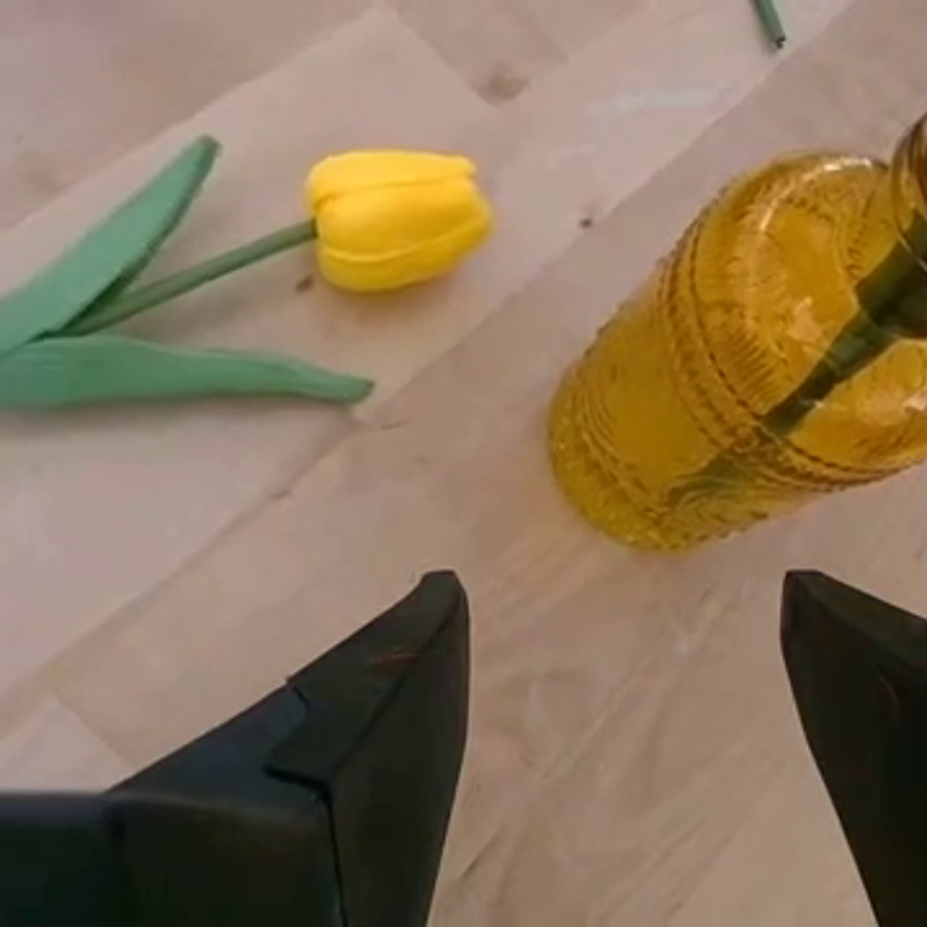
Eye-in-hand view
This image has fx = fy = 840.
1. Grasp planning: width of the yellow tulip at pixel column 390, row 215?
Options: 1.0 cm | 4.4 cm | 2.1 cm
4.4 cm
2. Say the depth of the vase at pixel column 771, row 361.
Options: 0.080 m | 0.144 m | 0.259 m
0.144 m
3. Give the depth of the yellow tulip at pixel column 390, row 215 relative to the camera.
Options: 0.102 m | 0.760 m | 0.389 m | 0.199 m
0.199 m
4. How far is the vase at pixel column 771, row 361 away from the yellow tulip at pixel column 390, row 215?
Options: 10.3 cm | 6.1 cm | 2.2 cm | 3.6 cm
10.3 cm
